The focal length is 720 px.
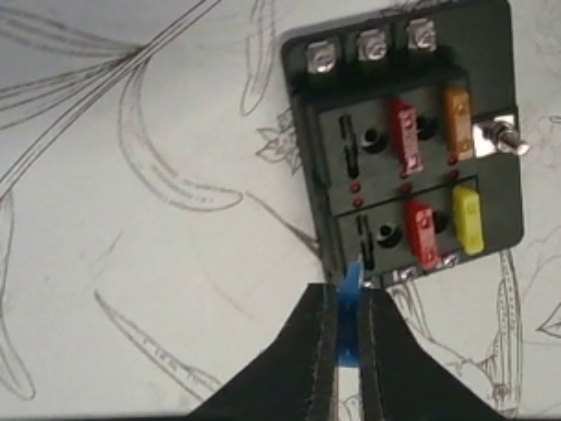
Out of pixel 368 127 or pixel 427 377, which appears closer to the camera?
pixel 427 377

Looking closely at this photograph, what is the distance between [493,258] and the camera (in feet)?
0.81

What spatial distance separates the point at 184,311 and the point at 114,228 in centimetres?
3.5

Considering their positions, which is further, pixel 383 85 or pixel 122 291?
pixel 122 291

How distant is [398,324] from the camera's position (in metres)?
0.12

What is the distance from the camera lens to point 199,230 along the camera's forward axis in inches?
8.59

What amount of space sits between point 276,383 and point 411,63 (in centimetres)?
13.4

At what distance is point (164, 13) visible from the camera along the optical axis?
193 millimetres

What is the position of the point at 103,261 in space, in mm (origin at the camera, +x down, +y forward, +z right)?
(15, 215, -51)

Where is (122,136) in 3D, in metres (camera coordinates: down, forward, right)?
(-0.020, 0.203, -0.043)

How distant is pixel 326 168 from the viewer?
0.651 feet

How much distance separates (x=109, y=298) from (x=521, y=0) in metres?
0.15

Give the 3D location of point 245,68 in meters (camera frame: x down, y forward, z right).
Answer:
(-0.039, 0.203, -0.009)

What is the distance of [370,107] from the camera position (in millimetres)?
194

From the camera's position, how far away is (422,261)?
20.7 centimetres

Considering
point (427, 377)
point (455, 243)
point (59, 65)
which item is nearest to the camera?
point (427, 377)

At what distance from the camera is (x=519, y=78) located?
0.733 ft

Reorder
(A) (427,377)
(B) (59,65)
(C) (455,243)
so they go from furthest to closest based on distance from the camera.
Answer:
(C) (455,243)
(B) (59,65)
(A) (427,377)

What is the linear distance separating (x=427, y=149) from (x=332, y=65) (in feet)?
0.12

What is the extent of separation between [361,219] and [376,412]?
12.7cm

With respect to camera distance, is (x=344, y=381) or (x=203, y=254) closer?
(x=344, y=381)

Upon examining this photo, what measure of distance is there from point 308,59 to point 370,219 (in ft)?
0.16

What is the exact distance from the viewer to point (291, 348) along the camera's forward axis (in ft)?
0.35
